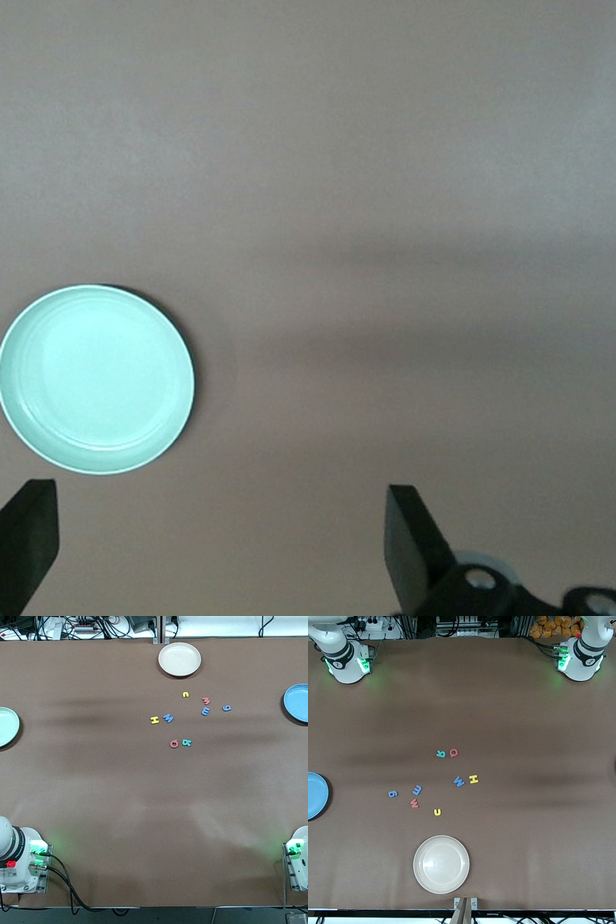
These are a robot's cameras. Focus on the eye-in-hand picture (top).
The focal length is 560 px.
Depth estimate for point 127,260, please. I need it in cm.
54.8 centimeters
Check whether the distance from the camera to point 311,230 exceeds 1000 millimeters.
no
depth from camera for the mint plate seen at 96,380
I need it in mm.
566 millimeters
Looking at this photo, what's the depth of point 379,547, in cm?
63.1 centimeters
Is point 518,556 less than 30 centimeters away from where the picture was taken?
no
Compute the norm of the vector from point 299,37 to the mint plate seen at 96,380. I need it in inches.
15.7 inches
